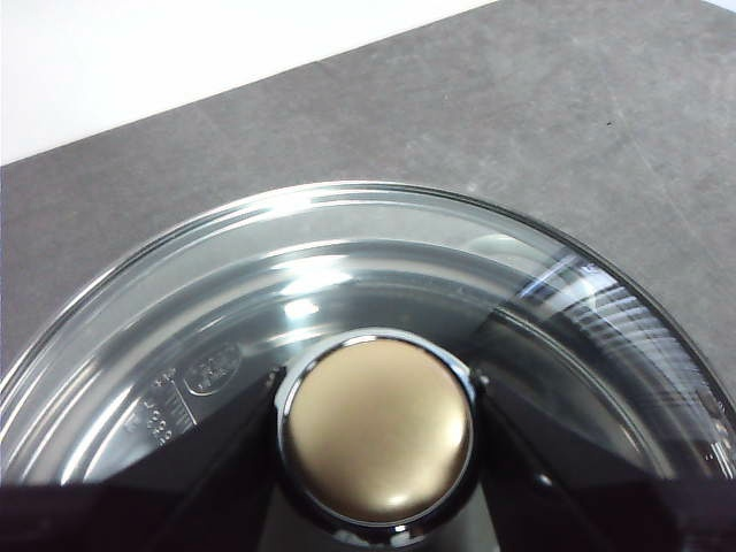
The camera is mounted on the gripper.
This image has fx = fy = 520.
Pick the farther one: the point at (431,312) or the point at (211,451). point at (431,312)
Pick the farther one: the point at (458,481) or the point at (585,168). point at (585,168)
Pick the farther one: the point at (306,106) or the point at (698,493). point at (306,106)
